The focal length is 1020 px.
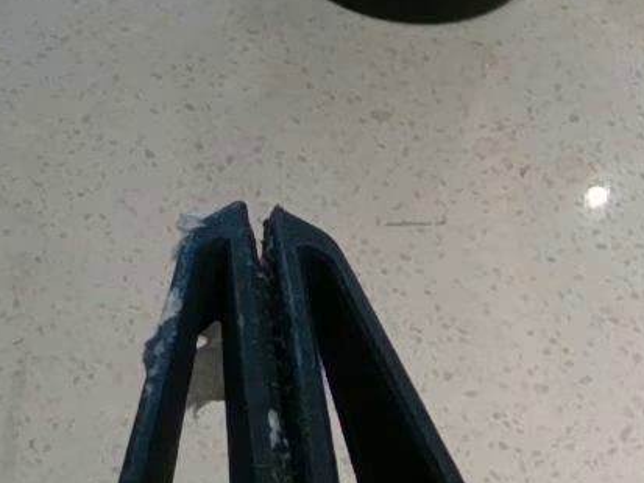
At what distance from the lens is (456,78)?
49.2 centimetres

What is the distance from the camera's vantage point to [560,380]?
403 millimetres

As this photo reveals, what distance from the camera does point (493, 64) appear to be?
50.0 cm

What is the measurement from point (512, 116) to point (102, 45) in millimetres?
196

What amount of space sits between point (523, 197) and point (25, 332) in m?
0.222

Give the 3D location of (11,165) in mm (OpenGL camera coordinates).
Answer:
(-138, 34, -427)

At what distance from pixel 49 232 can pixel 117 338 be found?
60mm

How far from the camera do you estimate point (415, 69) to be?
1.616ft

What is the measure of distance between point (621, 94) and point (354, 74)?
4.94 inches

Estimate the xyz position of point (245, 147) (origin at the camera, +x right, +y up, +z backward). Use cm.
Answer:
(-3.7, 4.3, -45.1)

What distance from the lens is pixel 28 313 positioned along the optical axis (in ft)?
1.265

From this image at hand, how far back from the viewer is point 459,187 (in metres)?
0.452

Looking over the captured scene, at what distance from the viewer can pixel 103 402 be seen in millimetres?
368

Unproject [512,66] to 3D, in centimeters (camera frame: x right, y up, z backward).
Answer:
(8.7, 8.4, -50.2)

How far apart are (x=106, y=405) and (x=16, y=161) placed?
0.421 ft

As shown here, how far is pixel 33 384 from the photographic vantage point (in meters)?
0.369

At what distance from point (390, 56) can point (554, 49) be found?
0.266 feet

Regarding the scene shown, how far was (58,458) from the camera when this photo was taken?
353 millimetres
